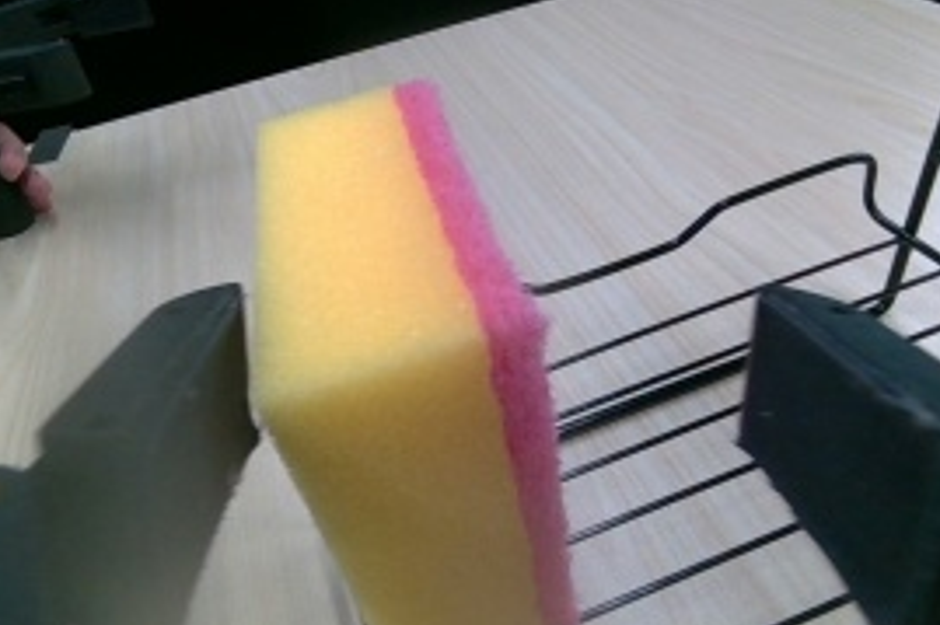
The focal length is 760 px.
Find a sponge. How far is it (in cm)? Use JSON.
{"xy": [400, 326], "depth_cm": 6.5}
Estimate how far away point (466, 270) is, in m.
0.070
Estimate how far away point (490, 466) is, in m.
0.070
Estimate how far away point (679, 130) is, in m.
0.372
